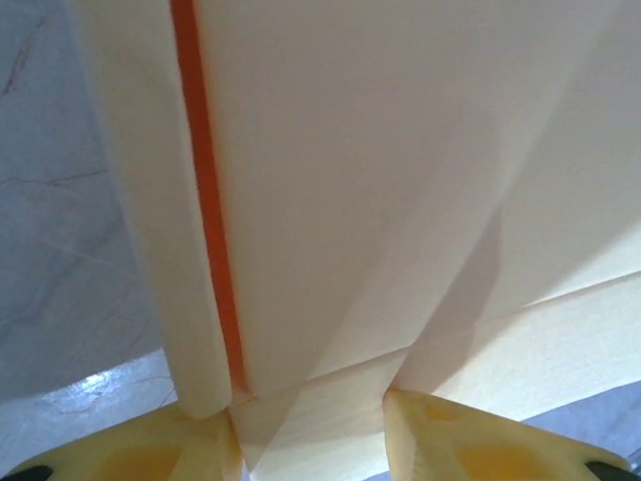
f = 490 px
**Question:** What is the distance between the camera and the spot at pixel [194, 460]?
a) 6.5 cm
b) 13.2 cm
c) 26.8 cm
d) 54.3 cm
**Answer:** a)

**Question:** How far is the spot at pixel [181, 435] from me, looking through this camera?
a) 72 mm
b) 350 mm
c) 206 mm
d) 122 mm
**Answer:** a)

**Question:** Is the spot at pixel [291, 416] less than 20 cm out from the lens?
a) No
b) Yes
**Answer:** b)

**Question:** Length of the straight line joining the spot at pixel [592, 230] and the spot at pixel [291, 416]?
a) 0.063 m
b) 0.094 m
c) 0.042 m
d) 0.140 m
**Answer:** a)

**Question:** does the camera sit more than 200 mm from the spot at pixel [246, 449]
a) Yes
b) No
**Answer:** b)

